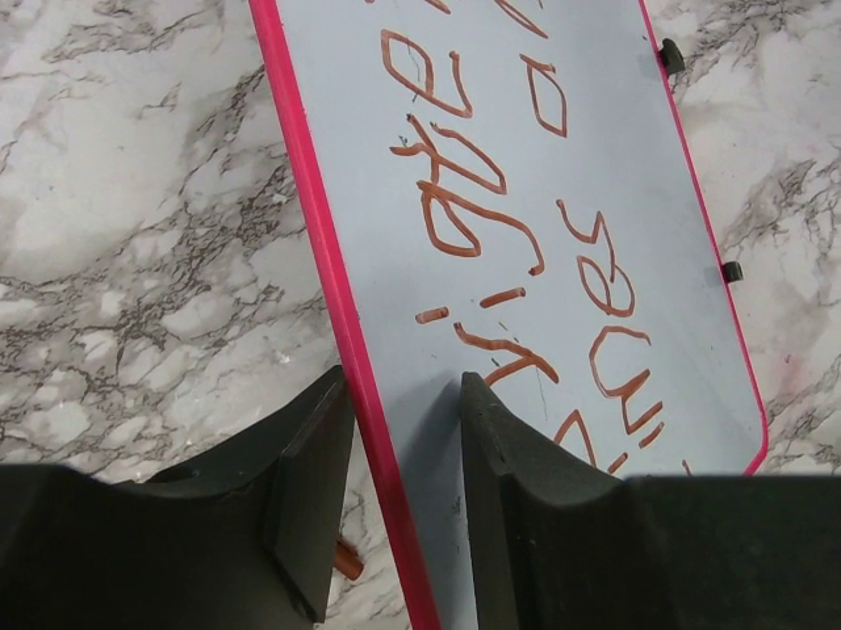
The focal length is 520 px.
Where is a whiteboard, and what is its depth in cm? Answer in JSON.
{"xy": [509, 226], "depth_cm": 18.3}
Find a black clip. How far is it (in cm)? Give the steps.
Location: (670, 53)
Endpoints: (663, 40), (677, 71)
Apparent span = sqrt((677 - 663)^2 + (71 - 40)^2) = 34 px
True span: about 2.2 cm
Depth = focal length * true span / apparent span = 520 * 2.2 / 34 = 33.6 cm
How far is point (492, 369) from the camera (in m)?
0.162
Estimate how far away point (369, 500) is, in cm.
30.6
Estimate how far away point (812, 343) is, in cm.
37.4
